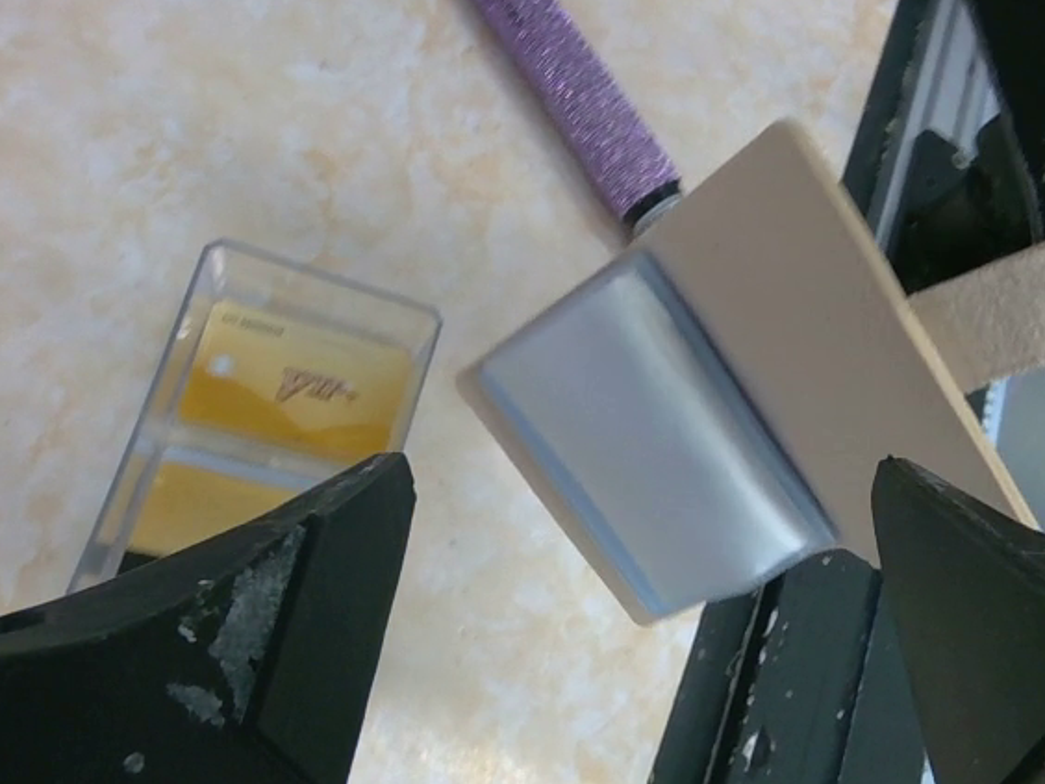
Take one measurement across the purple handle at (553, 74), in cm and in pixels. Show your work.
True size ≈ 3.7 cm
Opposite edges: (534, 88), (589, 51)
Size in the image = √((589 - 534)² + (88 - 51)²) = 66 px
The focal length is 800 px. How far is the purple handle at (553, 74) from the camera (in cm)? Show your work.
Depth = focal length · true size / size in the image = 800 · 3.7 / 66 = 44.8 cm
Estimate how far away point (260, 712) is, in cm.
9.2
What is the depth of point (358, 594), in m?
0.12
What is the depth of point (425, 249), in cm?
41.1
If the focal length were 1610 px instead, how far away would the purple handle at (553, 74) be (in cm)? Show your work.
Depth = focal length · true size / size in the image = 1610 · 3.7 / 66 = 90.3 cm
